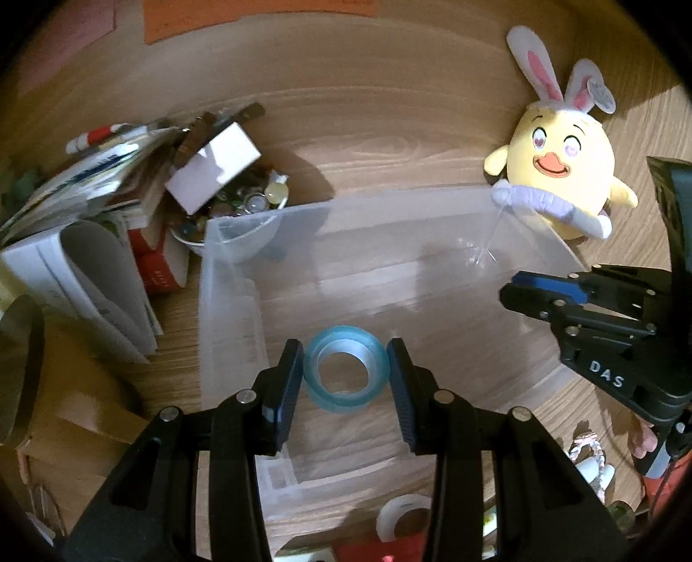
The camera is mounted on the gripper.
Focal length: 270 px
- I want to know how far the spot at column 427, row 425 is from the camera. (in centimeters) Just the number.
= 6.6
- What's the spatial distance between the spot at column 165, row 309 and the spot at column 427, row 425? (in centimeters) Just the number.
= 22.7
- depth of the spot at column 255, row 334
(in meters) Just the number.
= 0.176
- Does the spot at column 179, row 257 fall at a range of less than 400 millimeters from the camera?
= yes
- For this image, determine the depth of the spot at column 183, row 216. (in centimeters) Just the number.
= 18.2
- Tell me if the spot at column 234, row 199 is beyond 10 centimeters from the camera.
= yes
